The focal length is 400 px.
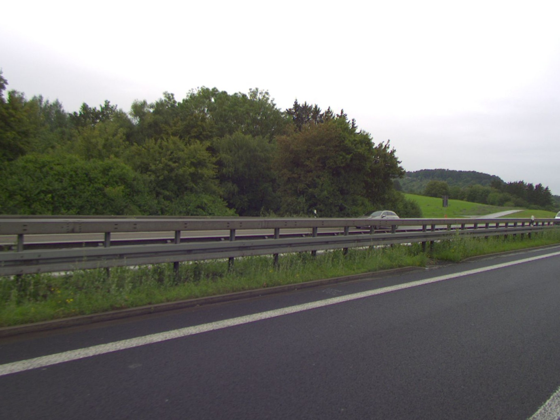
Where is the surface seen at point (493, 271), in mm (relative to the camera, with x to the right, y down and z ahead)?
(5668, 1568, 11067)

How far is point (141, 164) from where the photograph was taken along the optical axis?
27553 millimetres

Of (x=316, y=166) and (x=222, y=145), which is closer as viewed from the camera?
(x=316, y=166)

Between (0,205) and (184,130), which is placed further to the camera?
(184,130)

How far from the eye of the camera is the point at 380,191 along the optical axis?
43.6 m

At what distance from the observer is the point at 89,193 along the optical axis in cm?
2223

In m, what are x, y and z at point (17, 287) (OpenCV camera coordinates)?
(-3.85, 1.10, 5.65)

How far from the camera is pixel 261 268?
335 inches

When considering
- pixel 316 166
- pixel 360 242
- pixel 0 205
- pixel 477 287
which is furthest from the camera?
pixel 316 166

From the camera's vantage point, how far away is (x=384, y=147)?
1747 inches

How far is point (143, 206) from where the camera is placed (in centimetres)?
2416

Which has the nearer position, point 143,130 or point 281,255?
point 281,255

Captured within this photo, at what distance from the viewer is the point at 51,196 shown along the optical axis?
68.4 feet

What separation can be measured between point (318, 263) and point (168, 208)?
17.6m

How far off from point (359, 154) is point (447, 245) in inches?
955

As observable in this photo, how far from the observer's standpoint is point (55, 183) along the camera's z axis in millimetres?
20655

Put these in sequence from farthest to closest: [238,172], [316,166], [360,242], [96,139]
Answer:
1. [238,172]
2. [316,166]
3. [96,139]
4. [360,242]

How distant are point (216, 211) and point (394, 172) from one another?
80.9ft

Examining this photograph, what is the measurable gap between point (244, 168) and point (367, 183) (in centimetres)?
1349

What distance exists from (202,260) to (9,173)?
17.6m

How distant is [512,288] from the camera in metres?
8.42

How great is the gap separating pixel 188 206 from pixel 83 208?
21.4ft

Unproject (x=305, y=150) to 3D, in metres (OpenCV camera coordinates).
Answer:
(2.59, -5.86, 41.35)
